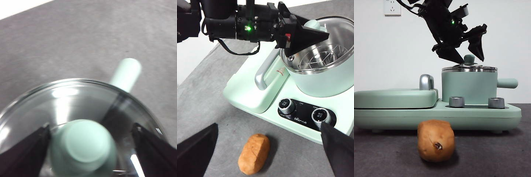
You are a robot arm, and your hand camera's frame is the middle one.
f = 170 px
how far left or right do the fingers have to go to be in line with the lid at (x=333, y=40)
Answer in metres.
right: 0.136 m
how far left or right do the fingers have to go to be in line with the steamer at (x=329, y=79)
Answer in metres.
right: 0.112 m
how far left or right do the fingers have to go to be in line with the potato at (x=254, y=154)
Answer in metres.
left: 0.033 m
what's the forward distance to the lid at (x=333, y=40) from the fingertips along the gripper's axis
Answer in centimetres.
approximately 26.5 cm
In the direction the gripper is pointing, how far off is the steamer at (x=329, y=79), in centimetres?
approximately 19.5 cm
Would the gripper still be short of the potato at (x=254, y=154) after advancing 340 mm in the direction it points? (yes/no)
no
